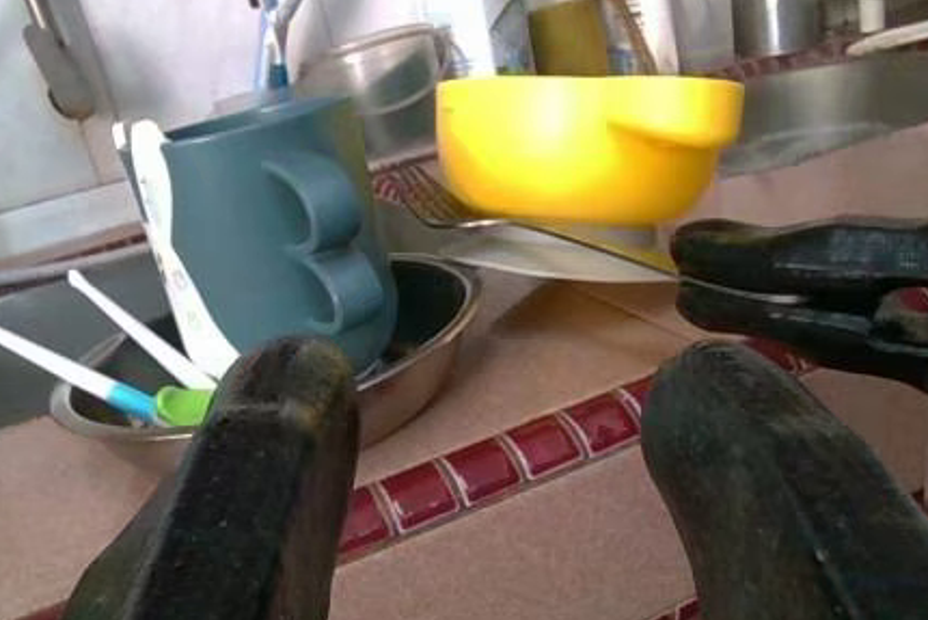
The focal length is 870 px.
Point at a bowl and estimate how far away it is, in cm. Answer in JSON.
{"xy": [598, 150], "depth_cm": 28.0}
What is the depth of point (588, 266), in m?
0.298
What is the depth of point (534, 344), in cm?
30.5
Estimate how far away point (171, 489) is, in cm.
7.0
